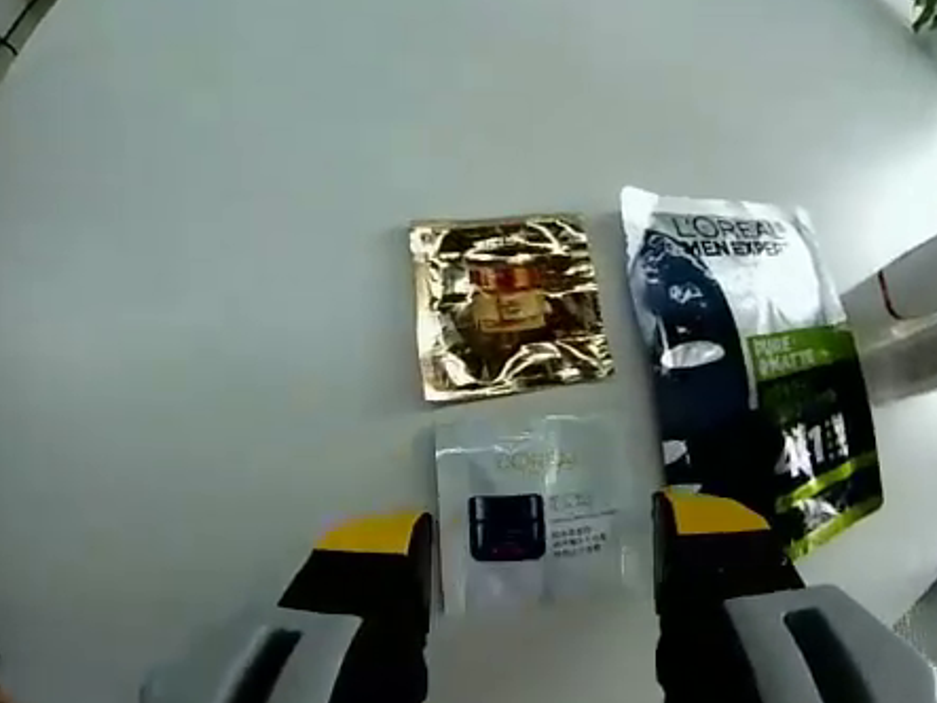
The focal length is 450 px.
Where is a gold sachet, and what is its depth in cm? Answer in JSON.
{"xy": [508, 305], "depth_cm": 15.1}
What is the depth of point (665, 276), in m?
0.163
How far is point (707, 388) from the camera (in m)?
0.150
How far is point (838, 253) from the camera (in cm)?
20.1
